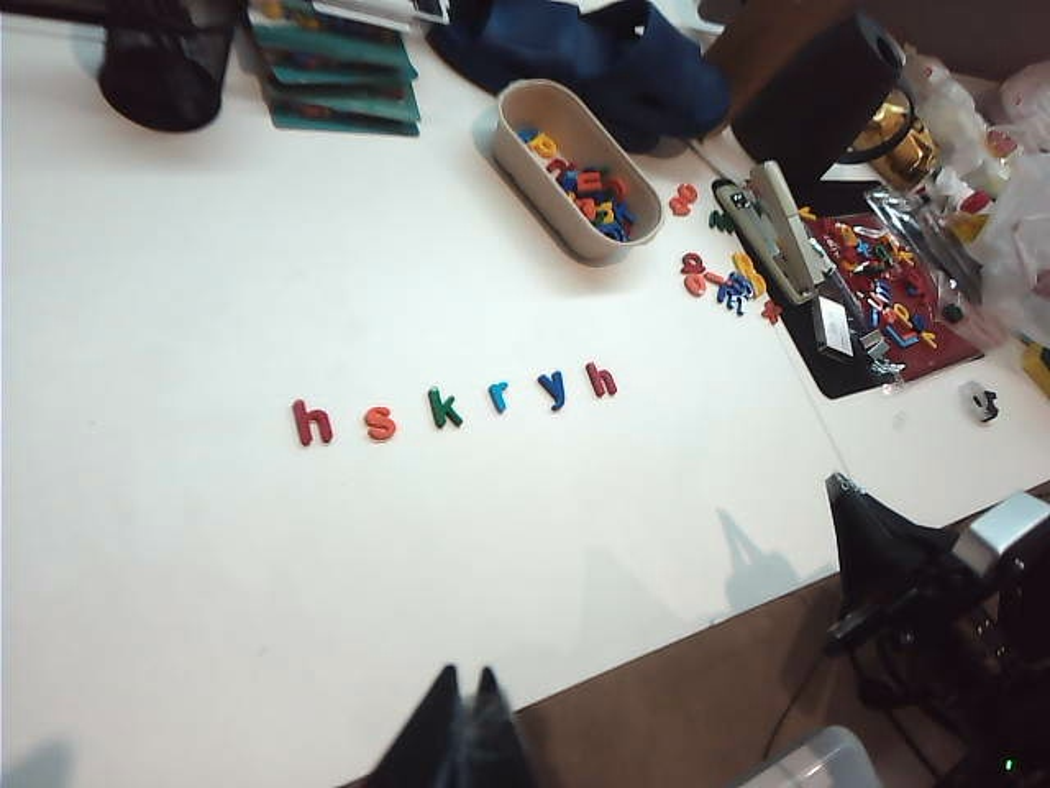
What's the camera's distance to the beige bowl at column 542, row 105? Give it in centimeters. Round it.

73cm.

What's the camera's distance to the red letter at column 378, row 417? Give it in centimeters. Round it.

52cm.

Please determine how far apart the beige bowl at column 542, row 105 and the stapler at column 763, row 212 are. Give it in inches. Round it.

11in.

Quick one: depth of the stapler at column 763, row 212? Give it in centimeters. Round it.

84cm.

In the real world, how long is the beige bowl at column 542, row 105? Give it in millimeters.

186mm.

